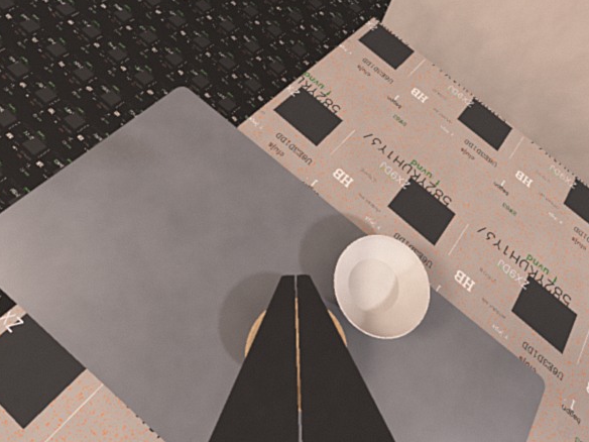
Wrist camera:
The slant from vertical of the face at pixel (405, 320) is 44 degrees.
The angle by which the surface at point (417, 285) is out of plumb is 45 degrees.
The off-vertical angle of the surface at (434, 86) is 90 degrees.
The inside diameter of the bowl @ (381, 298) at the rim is 0.10 metres.
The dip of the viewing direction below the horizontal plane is 70 degrees.
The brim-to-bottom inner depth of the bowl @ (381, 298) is 0.02 metres.
